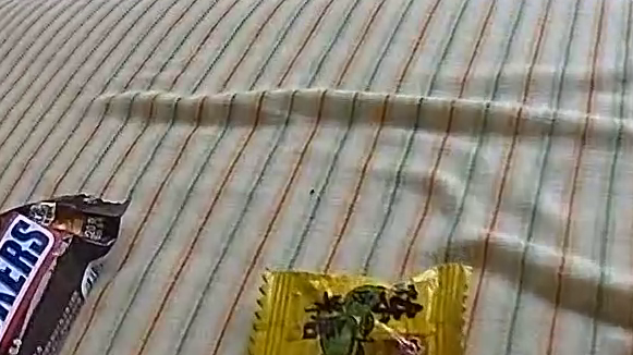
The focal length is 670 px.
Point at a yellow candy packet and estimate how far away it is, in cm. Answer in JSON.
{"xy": [323, 328], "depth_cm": 14.2}
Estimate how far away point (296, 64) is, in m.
0.212
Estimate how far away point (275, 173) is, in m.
0.181
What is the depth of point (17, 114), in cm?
21.3
